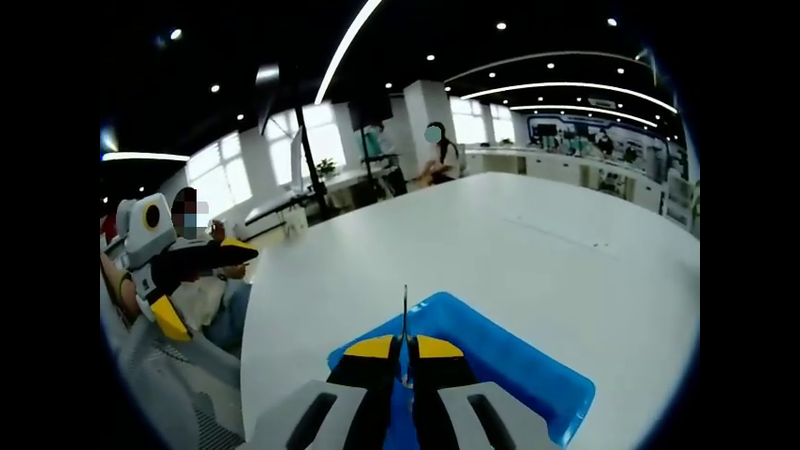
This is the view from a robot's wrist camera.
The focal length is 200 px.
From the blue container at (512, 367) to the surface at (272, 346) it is 275 mm.
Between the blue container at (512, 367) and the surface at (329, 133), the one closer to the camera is the blue container at (512, 367).
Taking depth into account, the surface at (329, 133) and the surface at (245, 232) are 2743 mm apart.
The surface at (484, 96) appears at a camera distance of 4168 mm.
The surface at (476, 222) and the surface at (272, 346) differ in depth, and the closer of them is the surface at (272, 346).
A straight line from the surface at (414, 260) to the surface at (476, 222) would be 192 mm long.
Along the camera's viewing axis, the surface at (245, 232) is 3240 mm out.
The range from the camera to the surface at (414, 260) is 338 mm.
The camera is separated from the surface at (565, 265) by 233 mm.
